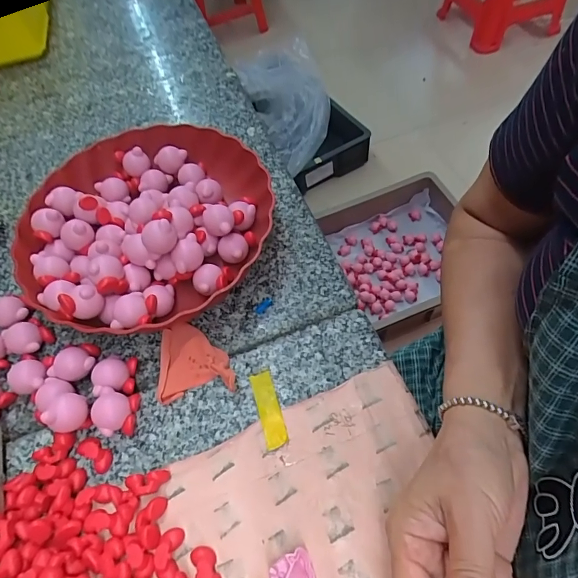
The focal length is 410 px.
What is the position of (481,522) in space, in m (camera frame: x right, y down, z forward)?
(0.102, 0.124, 0.215)

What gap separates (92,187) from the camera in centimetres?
46.0

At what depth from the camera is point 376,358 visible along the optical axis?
34.0 cm

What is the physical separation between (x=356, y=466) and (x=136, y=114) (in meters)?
0.527

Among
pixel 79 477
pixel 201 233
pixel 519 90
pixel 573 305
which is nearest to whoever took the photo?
pixel 573 305

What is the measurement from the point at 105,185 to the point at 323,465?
1.217 ft

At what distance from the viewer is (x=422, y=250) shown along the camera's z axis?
1.270 m

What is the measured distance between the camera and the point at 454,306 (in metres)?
0.327

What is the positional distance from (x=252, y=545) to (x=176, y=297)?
0.217 m

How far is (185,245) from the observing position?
0.369 meters

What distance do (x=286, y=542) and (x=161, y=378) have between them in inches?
6.34

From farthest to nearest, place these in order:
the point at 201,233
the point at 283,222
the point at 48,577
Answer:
the point at 283,222 → the point at 201,233 → the point at 48,577

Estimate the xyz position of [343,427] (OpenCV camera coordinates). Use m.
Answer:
(0.042, 0.105, 0.311)

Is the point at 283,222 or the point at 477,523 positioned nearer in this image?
the point at 477,523

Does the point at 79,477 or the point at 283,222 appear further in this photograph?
the point at 283,222

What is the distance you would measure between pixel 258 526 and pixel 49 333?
25.7 centimetres

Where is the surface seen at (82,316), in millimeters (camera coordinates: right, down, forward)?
(-174, 23, 344)

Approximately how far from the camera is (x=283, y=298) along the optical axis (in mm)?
387

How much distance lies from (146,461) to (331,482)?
0.471ft

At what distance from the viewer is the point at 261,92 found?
170.7 centimetres

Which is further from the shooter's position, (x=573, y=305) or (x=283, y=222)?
(x=283, y=222)

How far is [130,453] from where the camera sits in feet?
1.051

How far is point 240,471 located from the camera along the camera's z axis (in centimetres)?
29.9
